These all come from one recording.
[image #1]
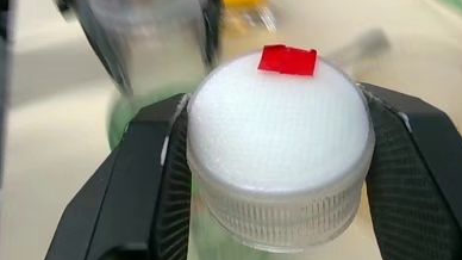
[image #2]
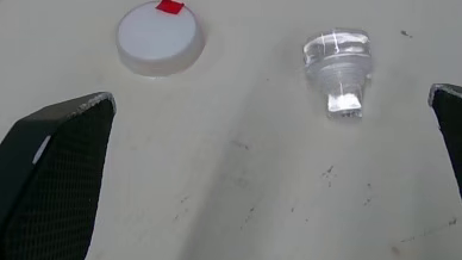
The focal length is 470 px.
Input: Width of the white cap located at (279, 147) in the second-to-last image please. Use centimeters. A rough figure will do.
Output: I'd estimate 3 centimetres.
